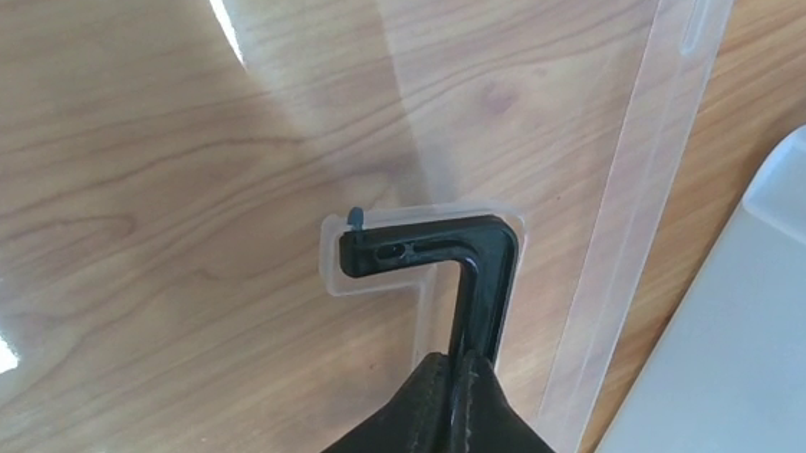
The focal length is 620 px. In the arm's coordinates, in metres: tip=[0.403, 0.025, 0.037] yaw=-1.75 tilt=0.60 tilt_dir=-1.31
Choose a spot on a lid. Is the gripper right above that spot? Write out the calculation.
Lid: at (145, 111)
Spot straight below the gripper: (407, 321)
Offset right in the picture ≈ -0.046 m
Offset up in the picture ≈ 0.067 m
Picture right, in the arm's axes = (cos(yaw), sin(yaw)) = (cos(-1.75), sin(-1.75)) = (-0.178, -0.984)
Picture up, in the arm's axes = (-sin(yaw), cos(yaw)) = (0.984, -0.178)
Move = offset right × picture right + offset up × picture up = -0.046 × (-0.178, -0.984) + 0.067 × (0.984, -0.178) = (0.074, 0.033) m
Target = tip + move = (0.403, 0.025) + (0.074, 0.033) = (0.477, 0.058) m
Length of the move = √(0.074² + 0.033²) = 0.081 m
Lined up (within 0.02 m)? 0.081 ≥ 0.02, so no
